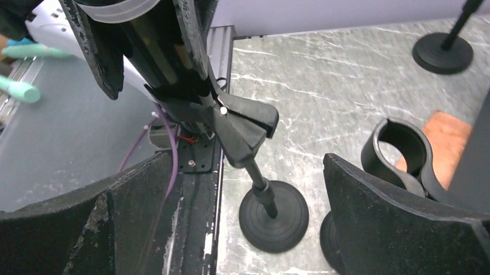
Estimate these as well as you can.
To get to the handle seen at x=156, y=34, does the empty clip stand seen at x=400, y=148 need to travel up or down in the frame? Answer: up
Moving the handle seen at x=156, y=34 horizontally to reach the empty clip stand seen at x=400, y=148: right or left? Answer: right
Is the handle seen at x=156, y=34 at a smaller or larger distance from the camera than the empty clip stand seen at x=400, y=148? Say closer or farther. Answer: closer
